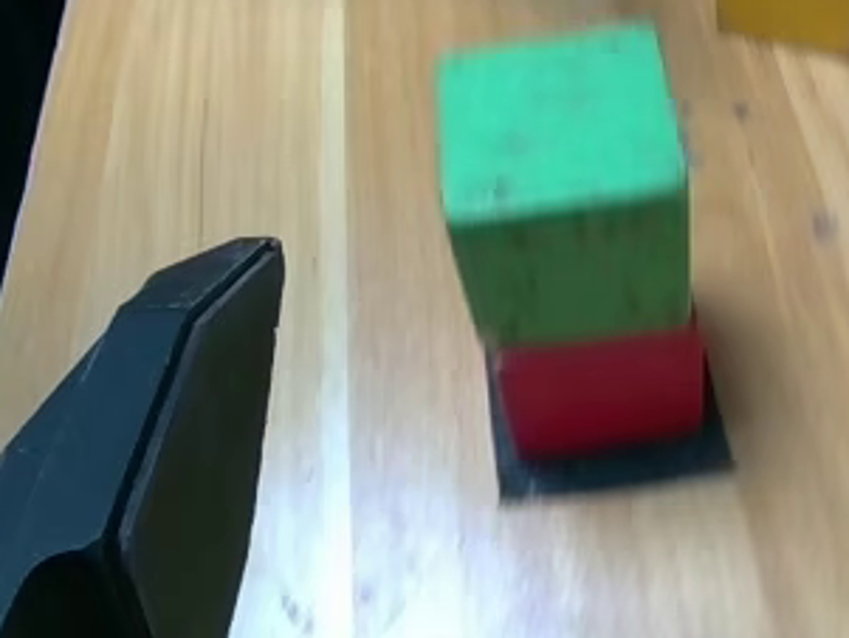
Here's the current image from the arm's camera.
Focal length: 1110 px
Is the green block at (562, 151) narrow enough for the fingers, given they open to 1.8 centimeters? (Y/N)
N
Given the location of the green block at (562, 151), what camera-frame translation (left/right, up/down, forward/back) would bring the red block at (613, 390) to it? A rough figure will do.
1 centimeter left / 4 centimeters up / 4 centimeters back
